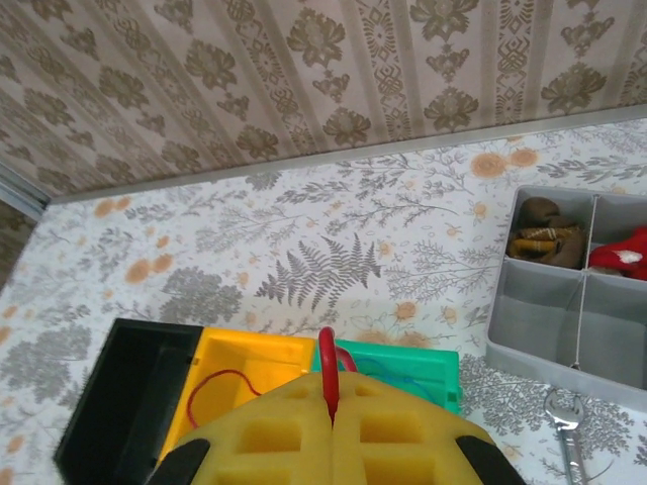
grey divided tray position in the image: (536,303)
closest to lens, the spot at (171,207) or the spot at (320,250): the spot at (320,250)
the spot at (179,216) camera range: 60.5 cm
